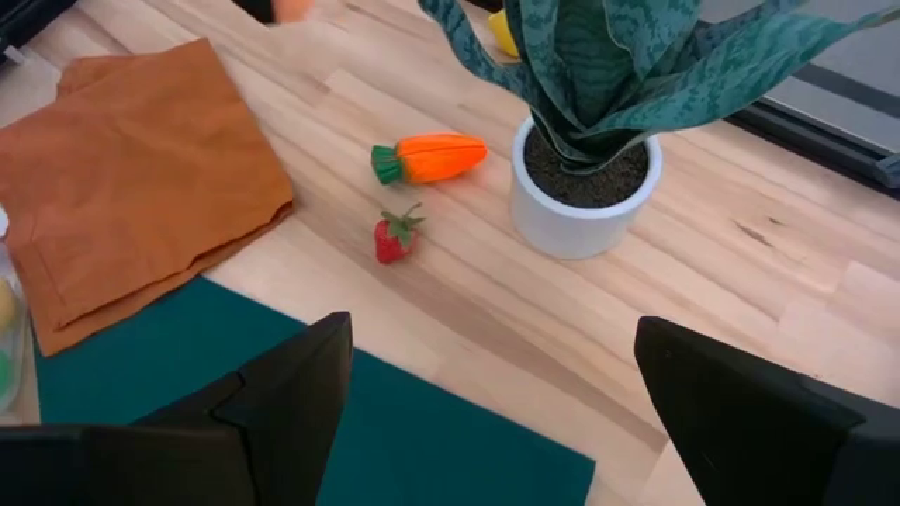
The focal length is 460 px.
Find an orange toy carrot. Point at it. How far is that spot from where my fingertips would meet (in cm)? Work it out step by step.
Where the fingertips would meet: pixel (490, 334), depth ≈ 10.9 cm
Orange toy carrot: pixel (426, 159), depth ≈ 35.9 cm
Forward = object depth - fingertip depth = 35.9 - 10.9 = 25.0 cm
Right of the fingertips ≈ -2.6 cm
Down from the fingertips ≈ -9.5 cm
Total distance = sqrt(forward^2 + right^2 + down^2) = sqrt(25.0^2 + (-2.6)^2 + (-9.5)^2) = 26.9 cm
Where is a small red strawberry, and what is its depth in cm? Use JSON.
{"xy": [395, 229], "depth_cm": 34.3}
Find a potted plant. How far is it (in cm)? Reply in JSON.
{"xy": [629, 72], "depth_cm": 21.9}
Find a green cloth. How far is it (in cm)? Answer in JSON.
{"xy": [426, 450], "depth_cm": 30.9}
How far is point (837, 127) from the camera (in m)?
0.351
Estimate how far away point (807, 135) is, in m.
0.355
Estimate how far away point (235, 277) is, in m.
0.374
